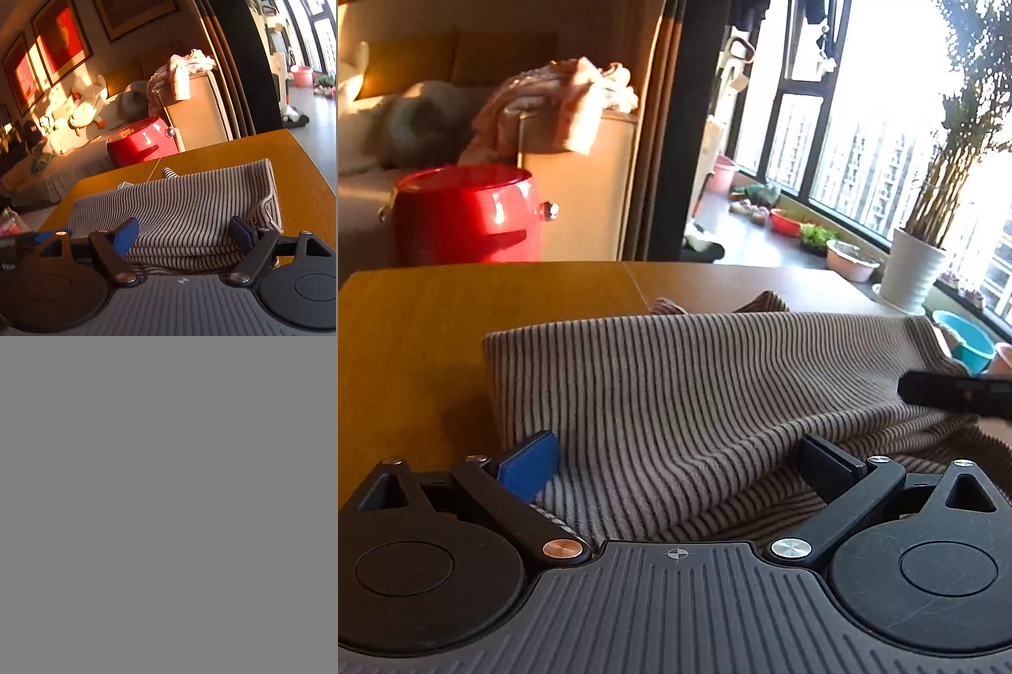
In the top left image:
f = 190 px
Query: What's the camera's distance to the point at (311, 104)? Reply in plain English.
Result: The point at (311, 104) has a depth from the camera of 5.7 ft.
Query: i need the depth for the plush duck at pixel (88, 103)
Reply in plain English.
Result: Relative to the camera, the plush duck at pixel (88, 103) sits at a depth of 5.3 ft.
Query: How far back from the point at (274, 308) is the point at (312, 102) along the optical axis? Reply in plain English.
Result: Subtracting the depth of the point at (274, 308) from that of the point at (312, 102) gives 5.7 ft.
Query: Where along the depth axis is the point at (71, 118), counting from the camera? Reply in plain English.
Result: In camera coordinates, the point at (71, 118) has a depth of 5.5 ft.
Query: Of the two, the point at (220, 126) and the point at (112, 156), which is closest to the camera? Reply in plain English.
Result: Comparing the point at (220, 126) with the point at (112, 156), the nearer to the camera is the point at (112, 156).
